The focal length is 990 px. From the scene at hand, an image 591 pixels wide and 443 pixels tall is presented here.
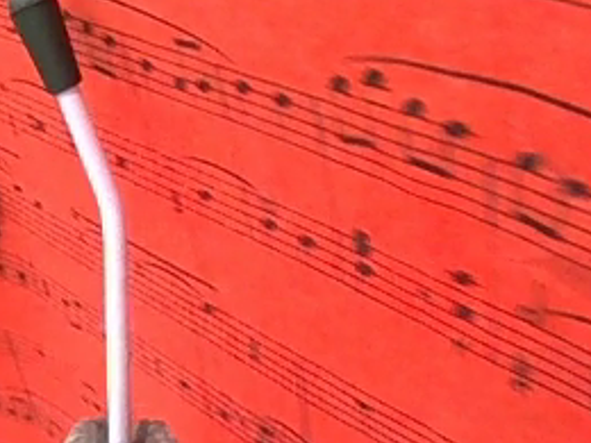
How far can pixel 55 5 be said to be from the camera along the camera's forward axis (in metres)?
0.126

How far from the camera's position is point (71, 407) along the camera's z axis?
0.626 ft

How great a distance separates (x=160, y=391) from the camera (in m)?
0.160

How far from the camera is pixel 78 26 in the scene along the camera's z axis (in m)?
0.128

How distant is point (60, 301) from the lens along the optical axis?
173 millimetres

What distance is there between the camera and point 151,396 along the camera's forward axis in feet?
0.538
